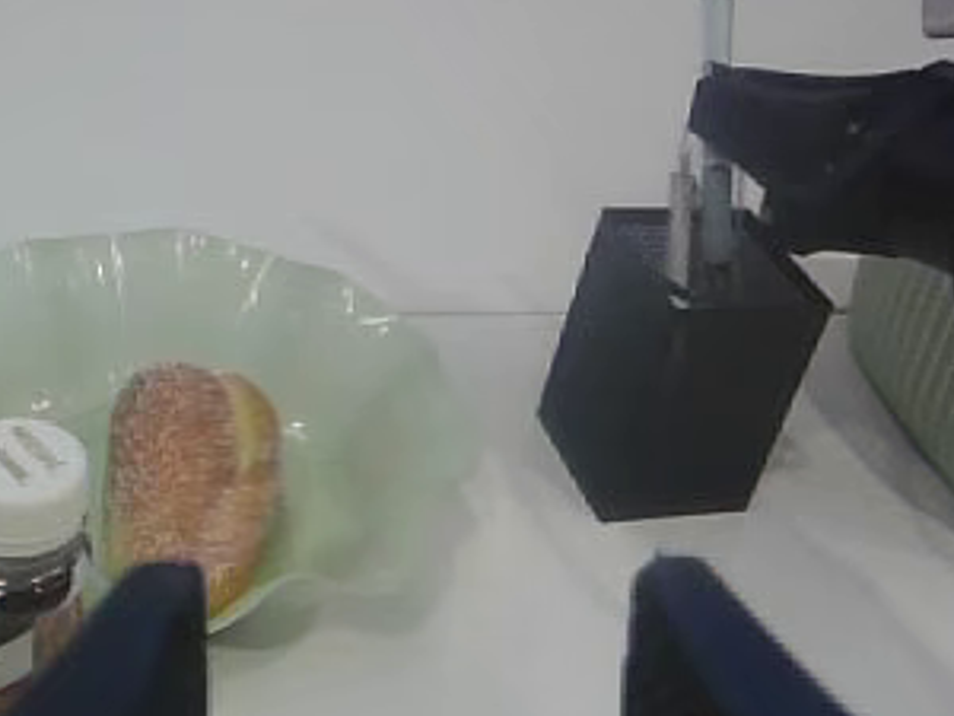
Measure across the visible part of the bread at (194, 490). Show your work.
Real span ≈ 5.8 cm
Edges: (109, 490), (278, 490)
Span in the image = 278 − 109 = 169 px
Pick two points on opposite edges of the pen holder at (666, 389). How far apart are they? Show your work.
Real span ≈ 9.5 cm
Edges: (565, 331), (788, 405)
Span in the image = √((788 − 565)² + (405 − 331)²) = 235 px
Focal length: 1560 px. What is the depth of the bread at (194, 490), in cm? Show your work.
Distance = focal length × real span / span in the image = 1560 × 5.8 / 169 = 53.5 cm
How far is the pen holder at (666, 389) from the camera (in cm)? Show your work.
Distance = focal length × real span / span in the image = 1560 × 9.5 / 235 = 63.1 cm
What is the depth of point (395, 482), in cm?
59.6
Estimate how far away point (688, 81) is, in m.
1.030
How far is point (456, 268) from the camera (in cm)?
78.2
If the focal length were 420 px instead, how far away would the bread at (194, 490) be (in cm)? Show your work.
Distance = focal length × real span / span in the image = 420 × 5.8 / 169 = 14.4 cm
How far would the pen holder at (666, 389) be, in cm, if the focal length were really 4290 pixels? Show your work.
Distance = focal length × real span / span in the image = 4290 × 9.5 / 235 = 173.4 cm
